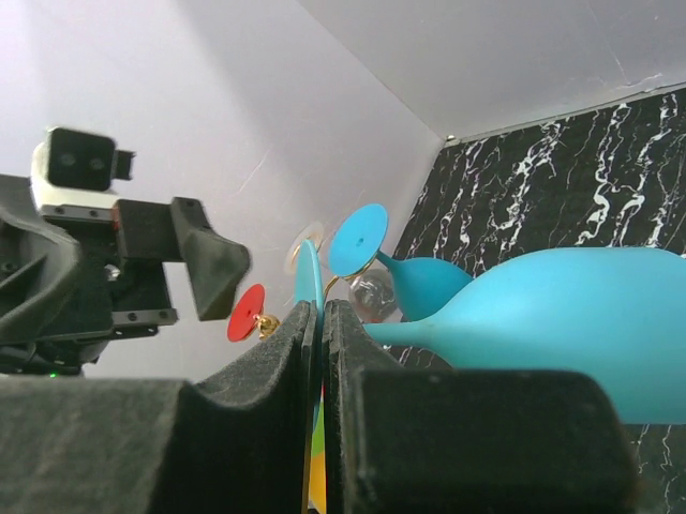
From the surface at [202, 419], how far is the surface at [389, 20]?
A: 40.4 cm B: 57.5 cm C: 28.4 cm D: 81.8 cm
D
what depth is the surface at [388, 258] at
A: 59.4 cm B: 40.6 cm C: 86.9 cm
B
Who's farther from the camera here, the surface at [202, 419] or the surface at [389, 20]?
A: the surface at [202, 419] B: the surface at [389, 20]
B
Report the depth value at the surface at [20, 452].
A: 5.9 cm B: 2.9 cm
B
How far from the camera would you say the surface at [79, 65] is?
A: 61.0 cm B: 42.5 cm C: 87.7 cm
A
need distance the surface at [79, 65] to the surface at [471, 269]
A: 66.9 cm B: 30.7 cm
A
